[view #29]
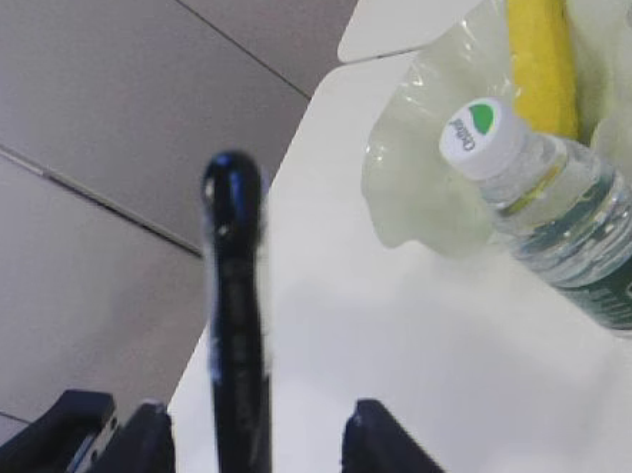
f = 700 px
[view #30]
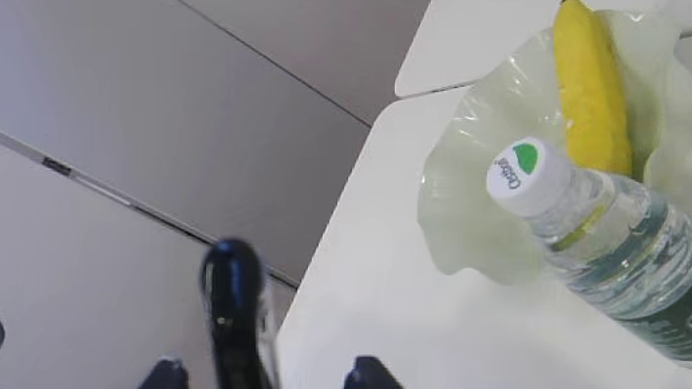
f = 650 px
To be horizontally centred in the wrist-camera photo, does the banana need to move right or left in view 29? left
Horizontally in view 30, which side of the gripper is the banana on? right
